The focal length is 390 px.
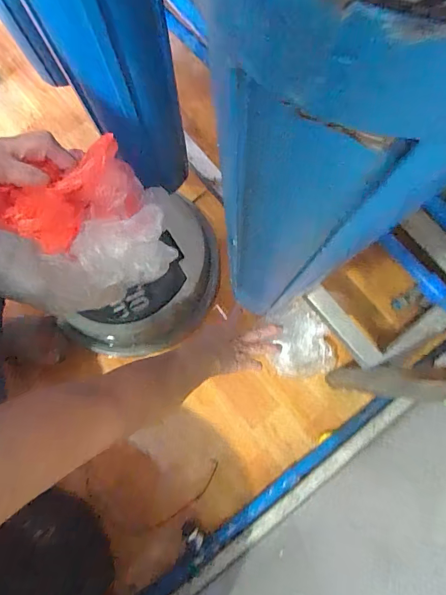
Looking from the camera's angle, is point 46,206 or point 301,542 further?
point 301,542

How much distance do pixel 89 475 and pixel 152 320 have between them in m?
0.367

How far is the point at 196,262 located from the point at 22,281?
0.387 meters

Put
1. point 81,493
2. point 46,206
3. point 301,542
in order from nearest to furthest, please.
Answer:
point 46,206
point 301,542
point 81,493

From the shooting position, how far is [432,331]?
2.202 ft

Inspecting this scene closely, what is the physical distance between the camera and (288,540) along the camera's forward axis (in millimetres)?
659

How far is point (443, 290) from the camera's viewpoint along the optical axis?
0.664 m

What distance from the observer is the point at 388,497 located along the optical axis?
1.826 feet

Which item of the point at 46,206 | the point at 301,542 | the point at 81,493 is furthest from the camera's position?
the point at 81,493

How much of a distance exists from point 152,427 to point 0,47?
106.0 centimetres

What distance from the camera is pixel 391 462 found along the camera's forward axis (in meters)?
0.627

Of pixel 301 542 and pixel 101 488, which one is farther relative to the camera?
pixel 101 488

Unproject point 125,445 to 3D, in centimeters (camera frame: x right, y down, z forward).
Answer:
(-21.4, 32.4, 84.5)

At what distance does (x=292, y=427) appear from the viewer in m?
0.824

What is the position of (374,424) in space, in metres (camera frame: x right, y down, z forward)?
(0.275, 0.236, 0.743)

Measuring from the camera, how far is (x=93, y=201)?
0.385 meters

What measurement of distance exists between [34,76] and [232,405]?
3.100ft

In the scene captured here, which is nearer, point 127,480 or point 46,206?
point 46,206

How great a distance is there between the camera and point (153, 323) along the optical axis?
73.9 centimetres

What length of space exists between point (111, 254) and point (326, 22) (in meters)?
0.361

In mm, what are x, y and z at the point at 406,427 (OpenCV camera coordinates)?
(301, 217, 671)

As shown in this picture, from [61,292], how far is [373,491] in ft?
1.723

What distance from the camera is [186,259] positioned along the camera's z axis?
2.518 feet
